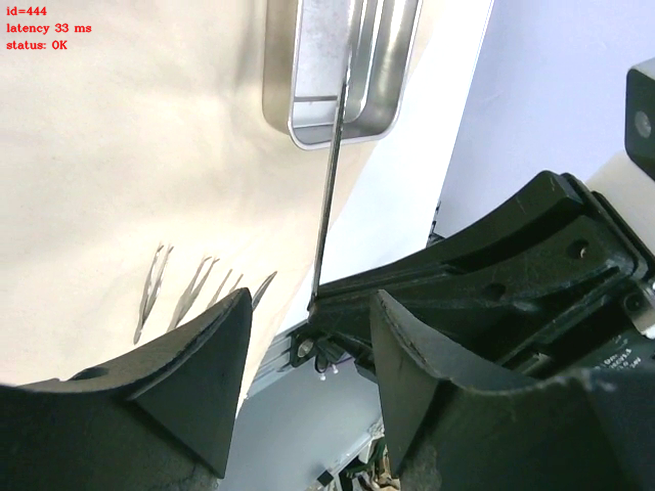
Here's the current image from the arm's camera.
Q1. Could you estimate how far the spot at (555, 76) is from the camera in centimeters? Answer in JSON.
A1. {"result_cm": 59.1}

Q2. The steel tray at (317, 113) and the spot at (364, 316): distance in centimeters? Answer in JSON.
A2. {"result_cm": 28.0}

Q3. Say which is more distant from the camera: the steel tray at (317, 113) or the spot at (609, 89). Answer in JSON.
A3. {"result": "spot at (609, 89)"}

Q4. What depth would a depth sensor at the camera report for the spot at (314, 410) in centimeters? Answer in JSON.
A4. {"result_cm": 71.5}

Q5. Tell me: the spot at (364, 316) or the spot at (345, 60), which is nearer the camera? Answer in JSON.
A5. {"result": "spot at (364, 316)"}

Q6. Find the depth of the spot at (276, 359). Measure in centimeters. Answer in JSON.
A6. {"result_cm": 55.5}

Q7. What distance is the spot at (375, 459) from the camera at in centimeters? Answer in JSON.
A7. {"result_cm": 133.1}

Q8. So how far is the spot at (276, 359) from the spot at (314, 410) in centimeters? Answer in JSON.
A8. {"result_cm": 21.4}

